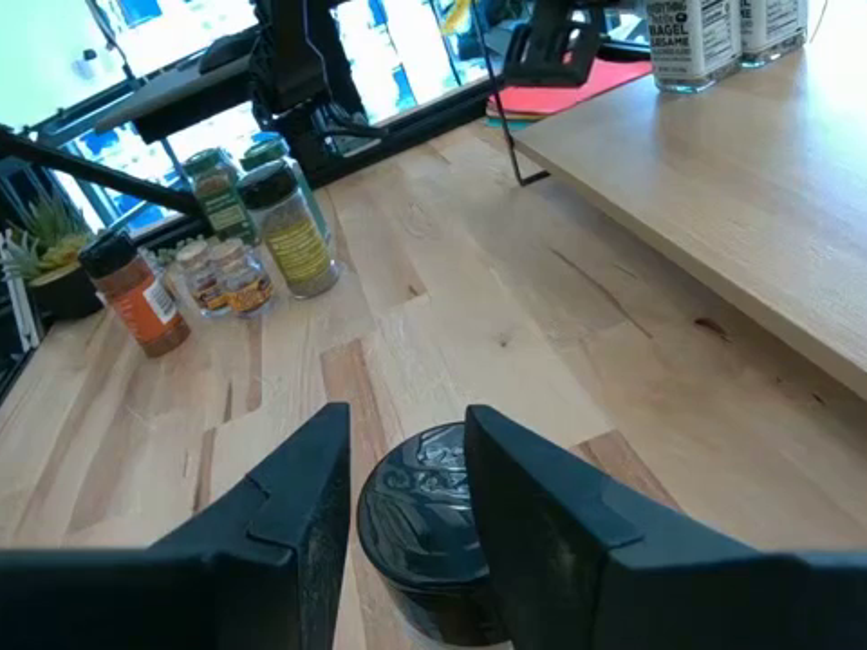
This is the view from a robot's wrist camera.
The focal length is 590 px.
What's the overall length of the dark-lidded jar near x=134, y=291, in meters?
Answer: I'd say 0.107 m.
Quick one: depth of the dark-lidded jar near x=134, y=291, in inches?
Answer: Close to 18.6 in.
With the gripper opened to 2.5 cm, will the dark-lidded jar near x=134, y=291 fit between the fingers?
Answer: No
